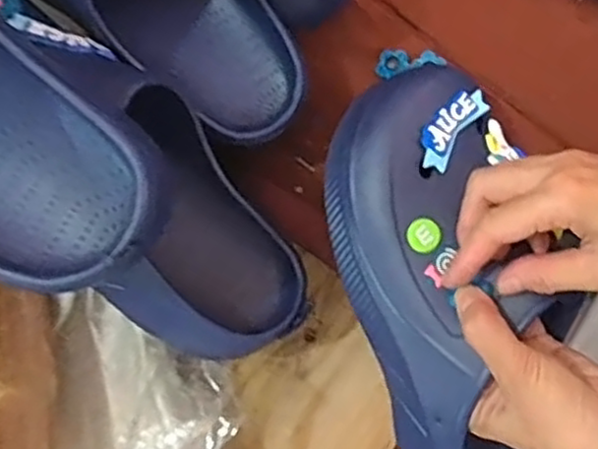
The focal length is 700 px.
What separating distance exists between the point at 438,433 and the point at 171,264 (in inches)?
7.19

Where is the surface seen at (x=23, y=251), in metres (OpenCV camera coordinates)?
(-0.118, 0.009, 0.352)

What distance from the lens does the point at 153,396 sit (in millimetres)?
465

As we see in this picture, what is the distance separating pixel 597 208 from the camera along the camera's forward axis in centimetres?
31.4

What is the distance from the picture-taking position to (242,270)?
0.452 meters

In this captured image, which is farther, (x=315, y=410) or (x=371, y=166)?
(x=315, y=410)

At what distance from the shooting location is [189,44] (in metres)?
0.450

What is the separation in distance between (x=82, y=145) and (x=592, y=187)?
242 mm

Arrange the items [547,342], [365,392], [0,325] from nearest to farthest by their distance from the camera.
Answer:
1. [547,342]
2. [0,325]
3. [365,392]

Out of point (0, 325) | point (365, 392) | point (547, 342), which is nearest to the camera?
point (547, 342)

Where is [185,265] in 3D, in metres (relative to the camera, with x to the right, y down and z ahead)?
(-0.063, 0.022, 0.446)

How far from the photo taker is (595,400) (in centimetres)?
34.0

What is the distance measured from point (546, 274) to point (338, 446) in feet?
0.677

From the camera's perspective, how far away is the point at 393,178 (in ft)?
1.300

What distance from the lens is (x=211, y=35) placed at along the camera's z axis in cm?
45.1

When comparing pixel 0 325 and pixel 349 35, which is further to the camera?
pixel 349 35

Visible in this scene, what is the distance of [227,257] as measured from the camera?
452 millimetres

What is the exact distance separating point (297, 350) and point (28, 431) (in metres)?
0.160

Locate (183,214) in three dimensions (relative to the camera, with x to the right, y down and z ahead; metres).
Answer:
(-0.065, -0.008, 0.447)

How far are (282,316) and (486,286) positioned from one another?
0.131 metres

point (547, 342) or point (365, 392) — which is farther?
point (365, 392)

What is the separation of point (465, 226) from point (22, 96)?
225 millimetres

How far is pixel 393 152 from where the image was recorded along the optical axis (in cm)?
39.8
